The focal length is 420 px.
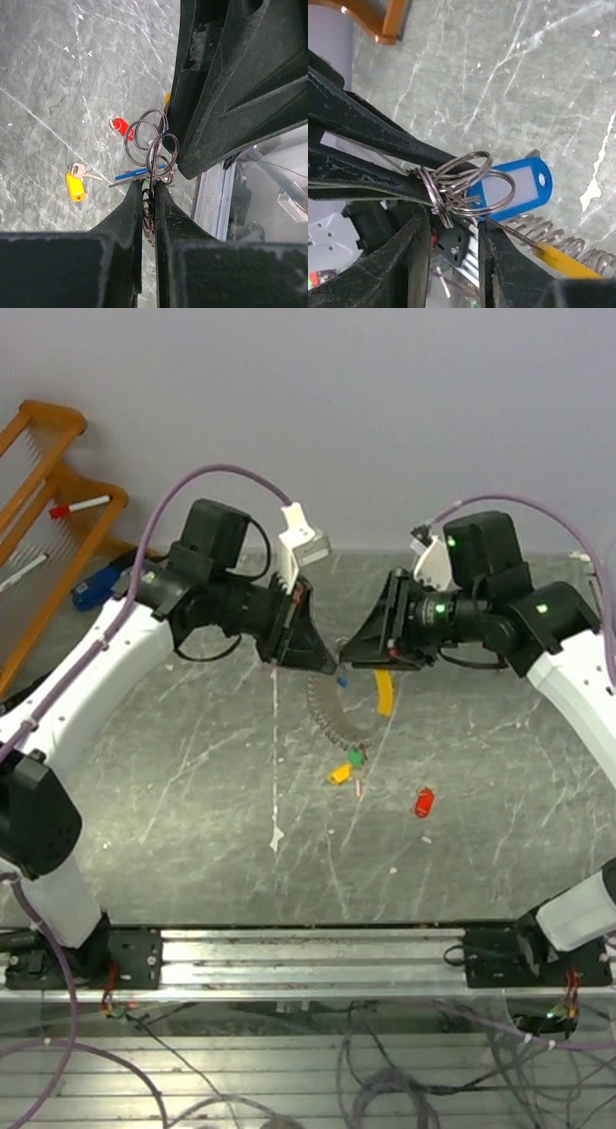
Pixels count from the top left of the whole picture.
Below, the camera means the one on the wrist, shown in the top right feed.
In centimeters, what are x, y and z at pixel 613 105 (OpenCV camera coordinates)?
(14.9, -4.7, 40.7)

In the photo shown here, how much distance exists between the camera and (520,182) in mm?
173

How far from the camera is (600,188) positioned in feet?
1.42

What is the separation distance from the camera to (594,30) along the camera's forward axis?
0.41m

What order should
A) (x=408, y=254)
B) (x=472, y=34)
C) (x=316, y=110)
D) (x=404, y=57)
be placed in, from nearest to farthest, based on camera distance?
(x=408, y=254)
(x=316, y=110)
(x=472, y=34)
(x=404, y=57)

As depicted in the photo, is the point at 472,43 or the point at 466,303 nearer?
the point at 472,43

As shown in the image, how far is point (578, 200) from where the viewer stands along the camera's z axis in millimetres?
455

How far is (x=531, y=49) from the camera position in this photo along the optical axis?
0.47m

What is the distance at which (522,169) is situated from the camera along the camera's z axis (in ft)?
0.58

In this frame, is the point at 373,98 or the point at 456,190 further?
the point at 373,98

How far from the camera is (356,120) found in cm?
14.6

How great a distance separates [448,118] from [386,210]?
0.16m

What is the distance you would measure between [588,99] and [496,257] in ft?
1.17

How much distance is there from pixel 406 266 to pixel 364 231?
0.47 m

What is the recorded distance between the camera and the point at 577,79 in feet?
1.42

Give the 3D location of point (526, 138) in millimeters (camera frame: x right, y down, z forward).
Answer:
(77, -18, 494)

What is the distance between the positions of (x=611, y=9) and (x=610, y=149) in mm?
133

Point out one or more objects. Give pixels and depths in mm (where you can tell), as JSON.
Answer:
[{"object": "table", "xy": [569, 40], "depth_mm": 432}, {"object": "keyring", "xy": [461, 181]}, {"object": "blue key tag", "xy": [518, 188], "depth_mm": 172}]
